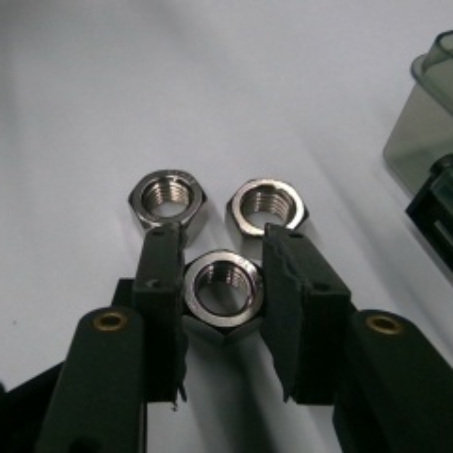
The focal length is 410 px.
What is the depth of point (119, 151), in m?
0.145
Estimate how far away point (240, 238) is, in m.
0.103
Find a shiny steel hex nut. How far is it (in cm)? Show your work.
Location: (219, 267)
Endpoints: (204, 322), (243, 257)
Apparent size = √((243 − 204)² + (322 − 257)²) = 76 px
Real size ≈ 1.8 cm
Distance = focal length × real size ÷ apparent size = 410 × 1.8 ÷ 76 = 9.7 cm
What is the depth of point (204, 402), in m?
0.099
